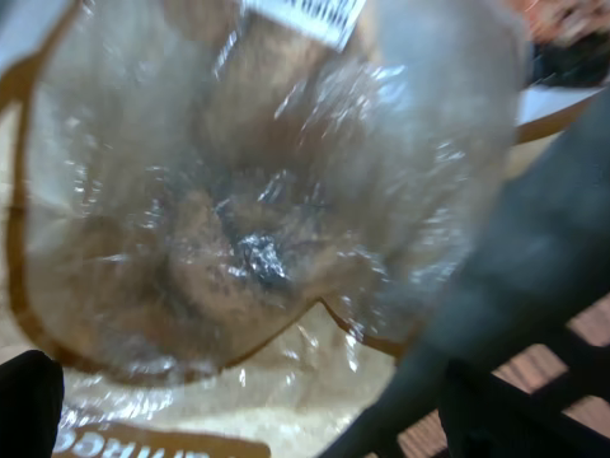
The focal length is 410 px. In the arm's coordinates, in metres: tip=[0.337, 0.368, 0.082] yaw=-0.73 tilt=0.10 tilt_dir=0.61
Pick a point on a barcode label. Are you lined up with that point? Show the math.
Barcode label: at (323, 18)
Going straight down, the gripper lands at: (242, 358)
Error right in the image ~ 0.018 m
Error up in the image ~ 0.078 m
Image right, in the arm's axes = (cos(yaw), sin(yaw)) = (cos(-0.73), sin(-0.73)) = (0.745, -0.667)
Image up, in the arm's axes = (-sin(yaw), cos(yaw)) = (0.667, 0.745)
Move = error right * image right + error up * image up = 0.018 * (0.745, -0.667) + 0.078 * (0.667, 0.745) = (0.065, 0.046) m
New position = tip + move = (0.337, 0.368) + (0.065, 0.046) = (0.402, 0.414) m
Length of the move = sqrt(0.065**2 + 0.046**2) = 0.080 m
Lined up (within 0.02 m)? 0.080 >= 0.02, so no
